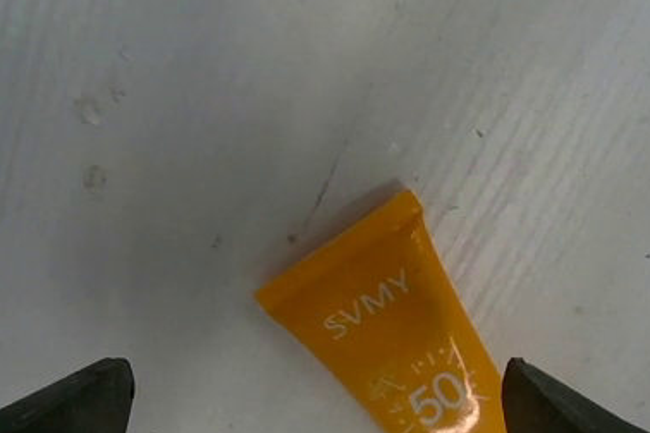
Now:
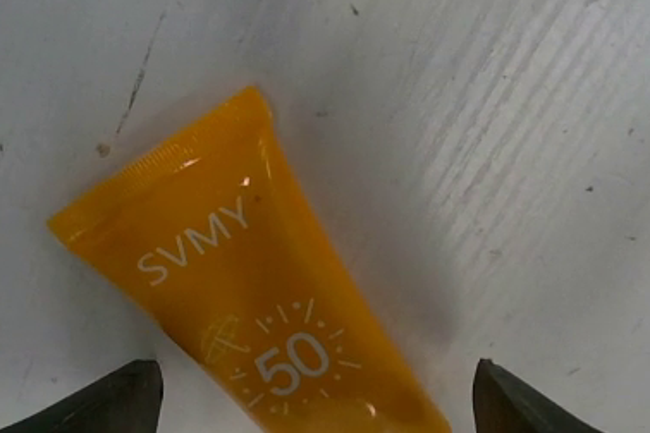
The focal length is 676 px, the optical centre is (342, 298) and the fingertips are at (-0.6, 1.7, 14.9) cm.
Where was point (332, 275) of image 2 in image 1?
[465, 328]
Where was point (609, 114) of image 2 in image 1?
out of view
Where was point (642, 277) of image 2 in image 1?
out of view
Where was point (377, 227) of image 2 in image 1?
[491, 292]
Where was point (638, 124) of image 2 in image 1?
out of view
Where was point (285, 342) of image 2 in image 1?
[431, 381]
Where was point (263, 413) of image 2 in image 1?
out of view
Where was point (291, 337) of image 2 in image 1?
[436, 377]
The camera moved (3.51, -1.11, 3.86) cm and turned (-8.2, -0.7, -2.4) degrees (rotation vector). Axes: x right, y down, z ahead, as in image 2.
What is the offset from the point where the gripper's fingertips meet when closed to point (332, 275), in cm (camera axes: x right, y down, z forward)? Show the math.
In image 1: (465, 328)
Lens distortion: small
Corrected for the turn = (465, 328) rotated by (8.2, 0.7, 2.4) degrees = (475, 236)
Disparity in x = 475 − 332 = 143 px
Pixels from centre = 475 − 342 = 133 px
Depth = (focal length × move right − pixels from centre × move ahead) / disparity = (676 × 3.51 − 133 × 3.86) / 143 = (2372.76 − 513.38) / 143 = 1859.38 / 143 = 13.0 cm
Right of the camera = (x − centre x) × depth / focal length = (332 − 342) × 13.0 / 676 = -0.2 cm
Down from the camera = (y − centre y) × depth / focal length = (275 − 298) × 13.0 / 676 = -0.4 cm
Offset = (right, down, depth) − fingertips = (-0.2, -0.4, 13.0) − (-0.6, 1.7, 14.9) = (0.4, -2.1, -1.9) cm
Is that point where the fingertips would close? no
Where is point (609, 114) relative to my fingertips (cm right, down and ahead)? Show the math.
In image 1: out of view, so can't triangulate
Estimated depth ≈ 13.2 cm
Right of the camera = (x − centre x) × depth / focal length = (609 − 342) × 13.2 / 676 = 5.2 cm
Down from the camera = (y − centre y) × depth / focal length = (114 − 298) × 13.2 / 676 = -3.6 cm
Offset = (right, down, depth) − fingertips = (5.2, -3.6, 13.2) − (-0.6, 1.7, 14.9) = (5.8, -5.3, -1.7) cm
Is that point where the fingertips would close? no
